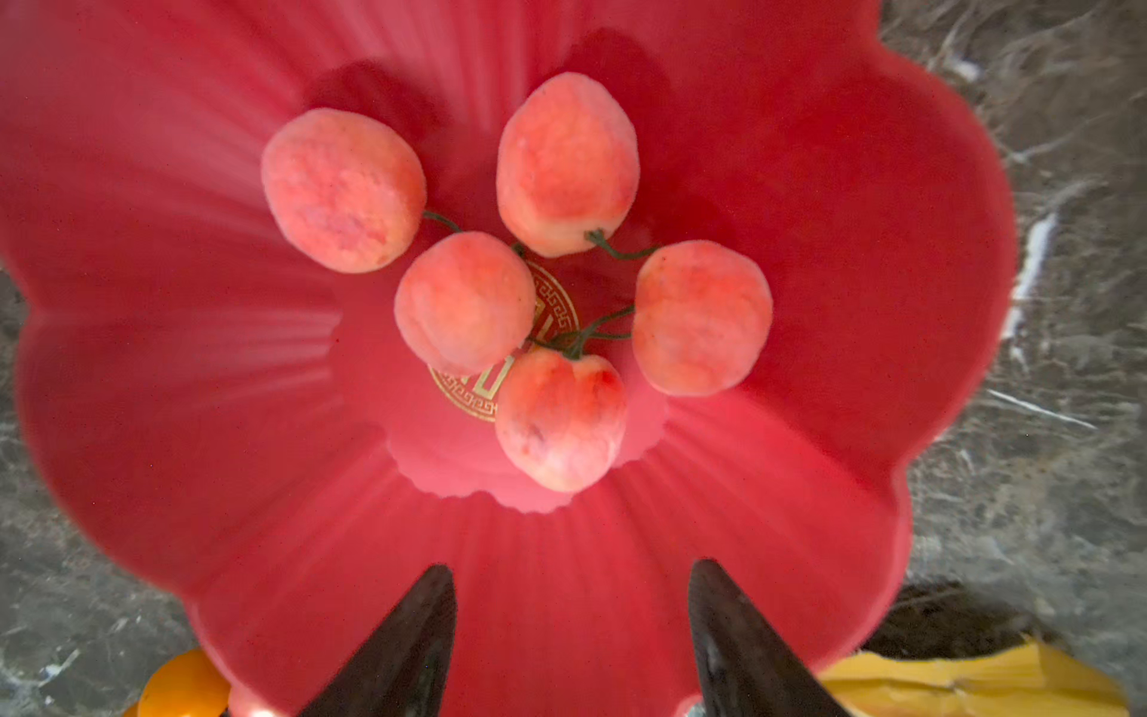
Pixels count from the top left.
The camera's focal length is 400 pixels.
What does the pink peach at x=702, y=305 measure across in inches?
1.4 inches

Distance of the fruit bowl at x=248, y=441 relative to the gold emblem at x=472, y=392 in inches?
3.1 inches

